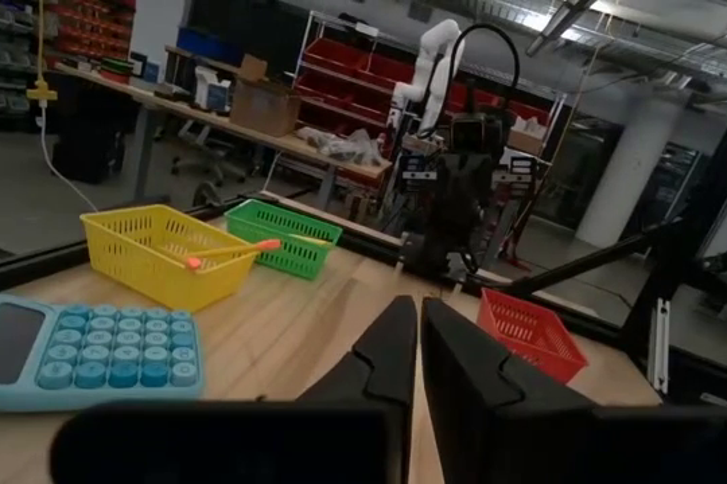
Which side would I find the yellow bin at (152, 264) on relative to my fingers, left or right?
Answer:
left
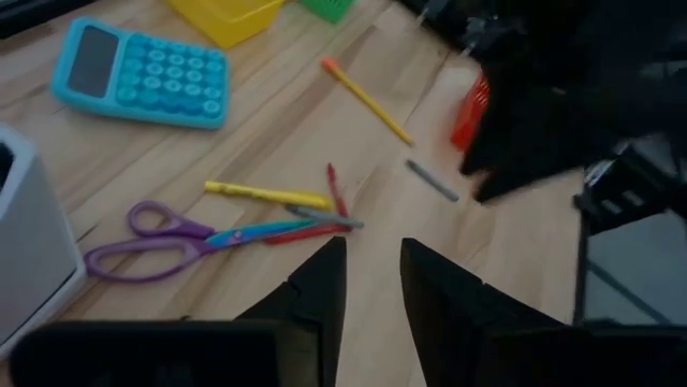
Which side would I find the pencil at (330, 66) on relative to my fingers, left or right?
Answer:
left
